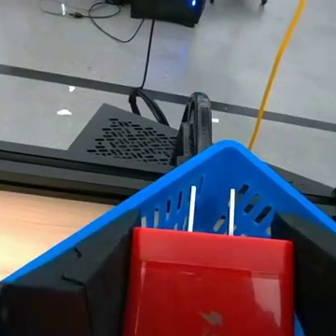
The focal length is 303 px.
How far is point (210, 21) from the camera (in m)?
2.05
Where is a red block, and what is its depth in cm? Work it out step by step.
Position in the image: (211, 280)
Edge pixels: (130, 282), (292, 282)
Apparent size = 292 - 130 = 162 px
True size ~ 4.2 cm
Distance from the camera = focal length * true size / apparent size = 303 * 4.2 / 162 = 7.9 cm
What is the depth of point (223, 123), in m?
1.44
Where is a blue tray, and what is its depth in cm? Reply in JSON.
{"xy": [234, 177], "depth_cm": 13.6}
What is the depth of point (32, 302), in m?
0.04
